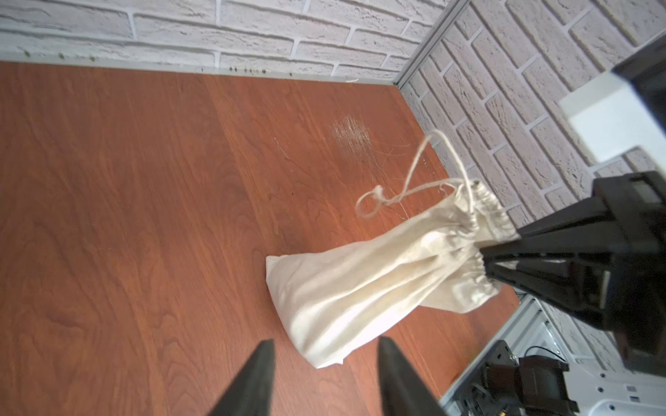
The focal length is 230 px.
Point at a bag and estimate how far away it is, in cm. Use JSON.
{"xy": [343, 292], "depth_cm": 19.9}
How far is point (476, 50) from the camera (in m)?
0.62
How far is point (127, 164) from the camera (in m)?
0.35
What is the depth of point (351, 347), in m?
0.20
